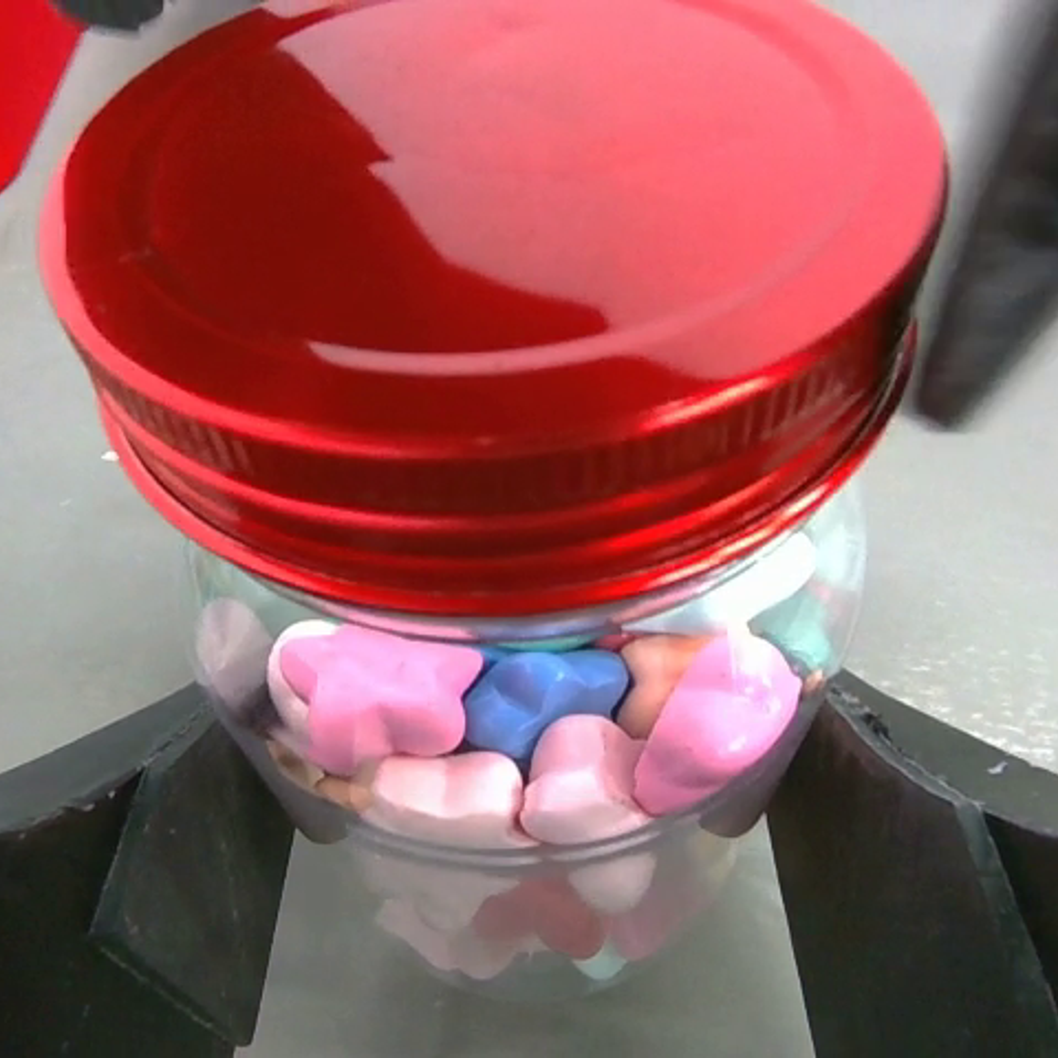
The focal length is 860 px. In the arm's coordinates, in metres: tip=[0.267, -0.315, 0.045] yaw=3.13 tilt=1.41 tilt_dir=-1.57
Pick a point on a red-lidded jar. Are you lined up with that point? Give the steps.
Red-lidded jar: pixel (488, 318)
Where the gripper would land if lowered straight down: (532, 641)
Error right in the image ~ 0.010 m, ignoring height (the point only appears left of the landing spot because of the viewpoint)
Error up in the image ~ -0.021 m, ignoring height (the point only appears above the landing spot because of the viewpoint)
Image right, in the arm's axes = (cos(yaw), sin(yaw)) = (cos(3.13), sin(3.13)) = (-1.000, 0.012)
Image up, in the arm's axes = (-sin(yaw), cos(yaw)) = (-0.012, -1.000)
Move = error right * image right + error up * image up = 0.010 * (-1.000, 0.012) + (-0.021) * (-0.012, -1.000) = (-0.010, 0.021) m
New position = tip + move = (0.267, -0.315) + (-0.010, 0.021) = (0.257, -0.294) m
Length of the move = sqrt((-0.010)**2 + 0.021**2) = 0.023 m
Lined up (within 0.02 m)? 0.023 >= 0.02, so no
